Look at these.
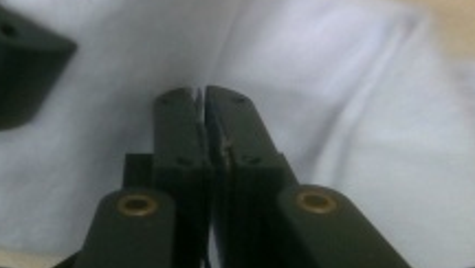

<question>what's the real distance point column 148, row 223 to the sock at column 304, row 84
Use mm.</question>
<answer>80 mm</answer>
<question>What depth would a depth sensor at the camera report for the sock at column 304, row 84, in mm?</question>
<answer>133 mm</answer>
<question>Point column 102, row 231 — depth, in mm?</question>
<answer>61 mm</answer>
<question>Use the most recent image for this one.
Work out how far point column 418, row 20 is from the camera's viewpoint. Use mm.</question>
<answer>131 mm</answer>
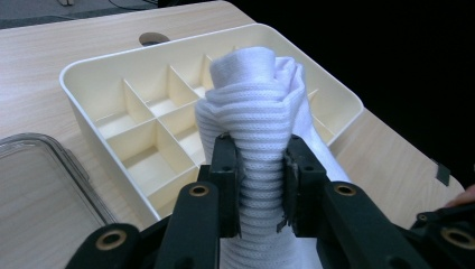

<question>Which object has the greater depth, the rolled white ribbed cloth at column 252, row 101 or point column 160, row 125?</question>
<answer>Point column 160, row 125</answer>
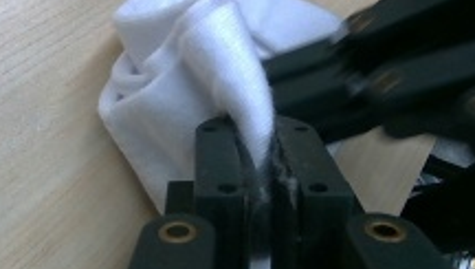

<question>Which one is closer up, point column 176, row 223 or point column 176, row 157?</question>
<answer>Point column 176, row 223</answer>
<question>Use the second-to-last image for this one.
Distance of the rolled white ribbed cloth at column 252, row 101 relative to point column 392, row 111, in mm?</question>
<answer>559 mm</answer>
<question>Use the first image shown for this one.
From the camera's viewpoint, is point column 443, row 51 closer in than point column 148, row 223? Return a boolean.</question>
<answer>False</answer>
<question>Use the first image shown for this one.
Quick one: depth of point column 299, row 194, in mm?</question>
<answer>72 mm</answer>
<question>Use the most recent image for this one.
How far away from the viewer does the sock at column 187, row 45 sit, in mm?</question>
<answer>100 mm</answer>
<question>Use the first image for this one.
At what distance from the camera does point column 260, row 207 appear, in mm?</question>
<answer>76 mm</answer>
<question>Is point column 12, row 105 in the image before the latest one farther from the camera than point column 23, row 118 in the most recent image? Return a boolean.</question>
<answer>True</answer>
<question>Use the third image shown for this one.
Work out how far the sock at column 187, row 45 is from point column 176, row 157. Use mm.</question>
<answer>32 mm</answer>
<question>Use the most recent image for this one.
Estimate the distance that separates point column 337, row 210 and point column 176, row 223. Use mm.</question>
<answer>25 mm</answer>
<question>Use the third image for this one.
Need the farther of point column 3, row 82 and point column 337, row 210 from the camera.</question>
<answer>Point column 3, row 82</answer>
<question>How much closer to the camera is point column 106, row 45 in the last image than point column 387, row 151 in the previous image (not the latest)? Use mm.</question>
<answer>248 mm</answer>
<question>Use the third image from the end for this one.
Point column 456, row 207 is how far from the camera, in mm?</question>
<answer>124 mm</answer>
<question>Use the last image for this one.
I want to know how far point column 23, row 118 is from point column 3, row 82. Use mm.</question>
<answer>11 mm</answer>
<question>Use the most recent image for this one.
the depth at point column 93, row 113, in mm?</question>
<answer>146 mm</answer>
